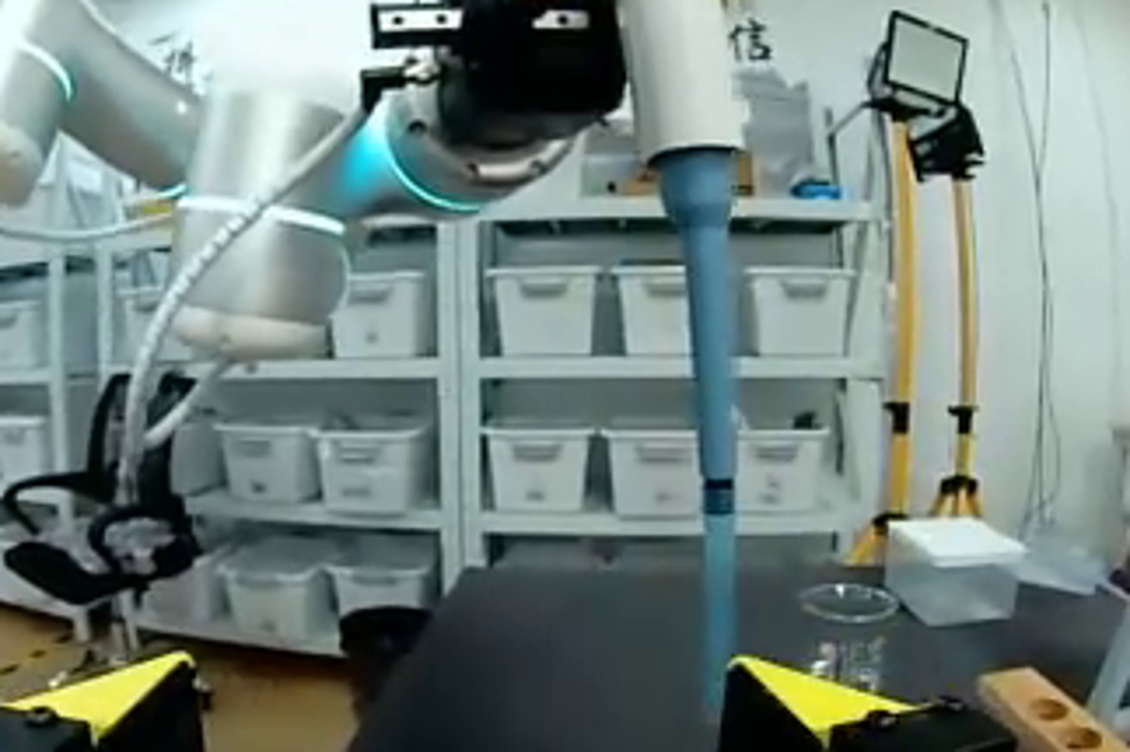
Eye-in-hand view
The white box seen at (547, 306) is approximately 0.248 m in width.
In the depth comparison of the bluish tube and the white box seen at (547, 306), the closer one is the bluish tube.
